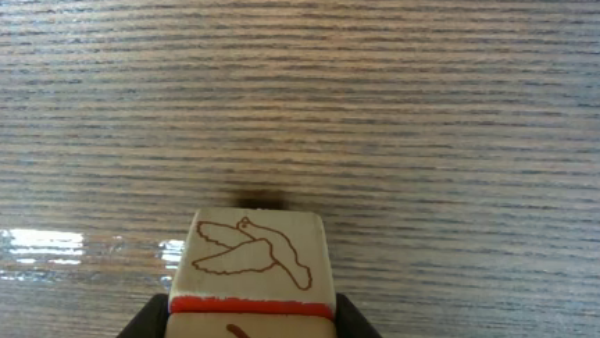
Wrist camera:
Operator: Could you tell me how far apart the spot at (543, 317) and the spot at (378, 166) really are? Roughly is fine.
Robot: 65 mm
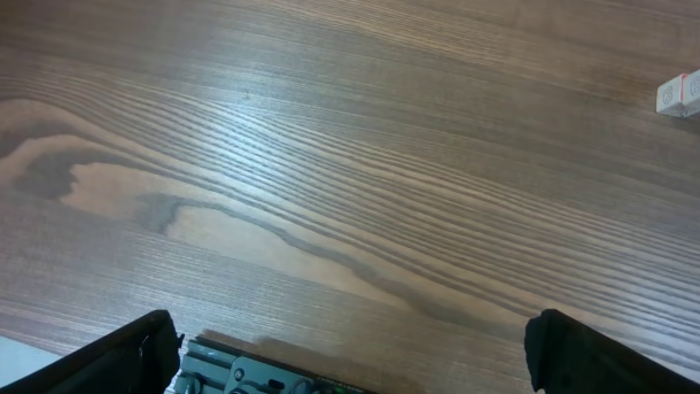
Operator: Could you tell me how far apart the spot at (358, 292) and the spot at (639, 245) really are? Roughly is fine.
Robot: 281 mm
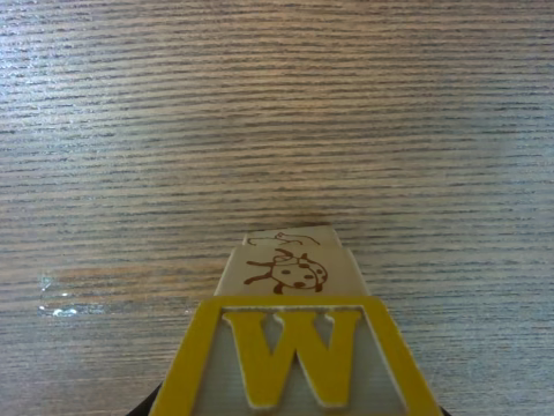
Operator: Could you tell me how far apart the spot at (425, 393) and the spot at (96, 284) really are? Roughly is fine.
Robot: 109 mm
